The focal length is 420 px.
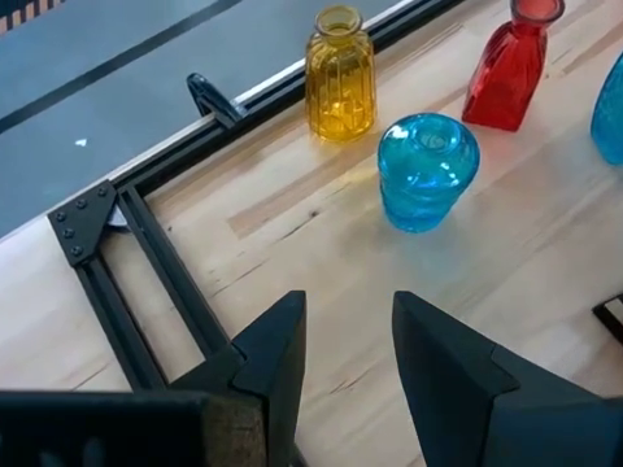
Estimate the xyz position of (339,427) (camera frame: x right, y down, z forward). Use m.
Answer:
(0.020, 0.138, 0.295)

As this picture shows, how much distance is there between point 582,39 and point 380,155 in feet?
0.977

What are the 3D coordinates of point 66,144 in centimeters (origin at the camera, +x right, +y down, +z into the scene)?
(-89.7, -32.6, 154.4)

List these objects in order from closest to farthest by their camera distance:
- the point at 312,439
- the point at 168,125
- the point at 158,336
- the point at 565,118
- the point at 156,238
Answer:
the point at 312,439
the point at 158,336
the point at 156,238
the point at 565,118
the point at 168,125

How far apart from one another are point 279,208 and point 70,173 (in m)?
1.401

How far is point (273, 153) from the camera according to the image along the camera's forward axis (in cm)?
39.7

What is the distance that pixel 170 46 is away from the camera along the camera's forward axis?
5.591ft

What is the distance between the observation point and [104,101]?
1613 mm

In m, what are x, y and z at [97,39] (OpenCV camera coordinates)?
(-0.894, -0.812, 1.761)

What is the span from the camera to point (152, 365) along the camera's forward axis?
308 mm

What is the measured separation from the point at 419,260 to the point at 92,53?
1862 mm

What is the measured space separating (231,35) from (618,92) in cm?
164.1

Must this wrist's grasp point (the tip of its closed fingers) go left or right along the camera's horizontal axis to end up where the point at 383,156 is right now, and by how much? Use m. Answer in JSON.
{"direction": "right", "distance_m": 0.038}

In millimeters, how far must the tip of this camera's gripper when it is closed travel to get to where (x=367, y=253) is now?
241

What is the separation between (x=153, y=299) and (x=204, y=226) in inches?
2.95

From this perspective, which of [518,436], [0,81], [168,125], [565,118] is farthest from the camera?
[0,81]

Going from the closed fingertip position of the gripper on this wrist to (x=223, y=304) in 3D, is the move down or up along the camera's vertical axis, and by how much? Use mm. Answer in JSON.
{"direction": "down", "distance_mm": 37}

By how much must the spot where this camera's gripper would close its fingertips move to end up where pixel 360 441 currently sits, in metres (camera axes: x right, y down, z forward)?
(0.022, 0.125, 0.181)

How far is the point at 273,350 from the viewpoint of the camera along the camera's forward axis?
72mm

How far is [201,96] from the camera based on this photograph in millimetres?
405

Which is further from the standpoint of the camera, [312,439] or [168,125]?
[168,125]

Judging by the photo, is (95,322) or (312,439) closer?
(312,439)

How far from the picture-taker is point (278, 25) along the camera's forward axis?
169.7 centimetres

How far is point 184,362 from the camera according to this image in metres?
0.317

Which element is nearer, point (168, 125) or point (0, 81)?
point (168, 125)

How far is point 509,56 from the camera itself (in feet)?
1.075

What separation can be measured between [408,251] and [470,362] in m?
0.283
